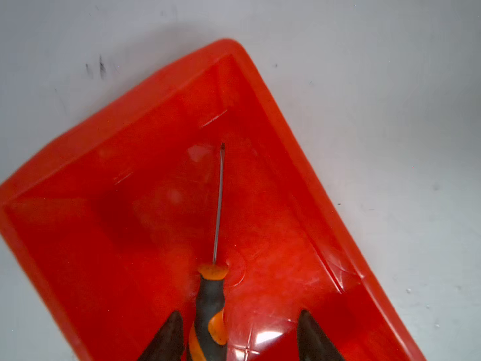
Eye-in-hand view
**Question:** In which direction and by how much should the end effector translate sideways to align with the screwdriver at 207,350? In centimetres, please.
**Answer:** left by 1.7 centimetres

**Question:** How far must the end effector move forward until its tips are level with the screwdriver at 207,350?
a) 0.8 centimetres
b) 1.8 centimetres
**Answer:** b)

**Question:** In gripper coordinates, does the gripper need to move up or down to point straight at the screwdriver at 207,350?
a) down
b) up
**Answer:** a)

